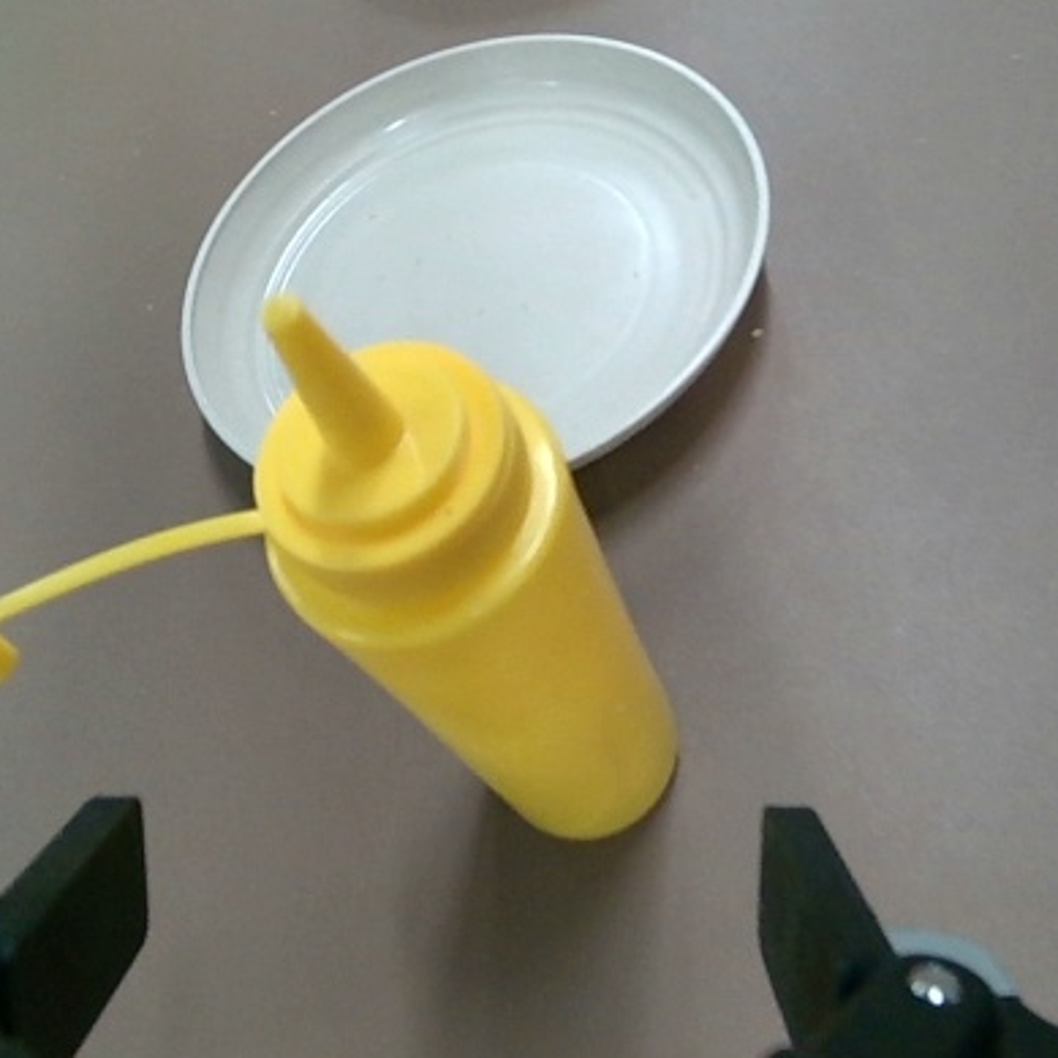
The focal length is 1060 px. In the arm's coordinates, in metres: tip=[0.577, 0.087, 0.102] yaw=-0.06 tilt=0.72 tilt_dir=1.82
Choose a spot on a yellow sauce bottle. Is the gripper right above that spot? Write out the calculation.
Yellow sauce bottle: at (431, 542)
Going straight down, the gripper lands at: (598, 919)
Error right in the image ≈ 0.009 m (as if seen from straight overhead; perspective puts the point's pixel left of the landing spot)
Error up in the image ≈ 0.028 m
Image right, in the arm's axes = (cos(yaw), sin(yaw)) = (cos(-0.06), sin(-0.06)) = (0.998, -0.060)
Image up, in the arm's axes = (-sin(yaw), cos(yaw)) = (0.060, 0.998)
Move = error right · image right + error up · image up = 0.009 · (0.998, -0.060) + 0.028 · (0.060, 0.998) = (0.011, 0.027) m
Target = tip + move = (0.577, 0.087) + (0.011, 0.027) = (0.588, 0.114) m
Length of the move = √(0.011² + 0.027²) = 0.029 m
Lined up (within 0.02 m)? 0.029 ≥ 0.02, so no
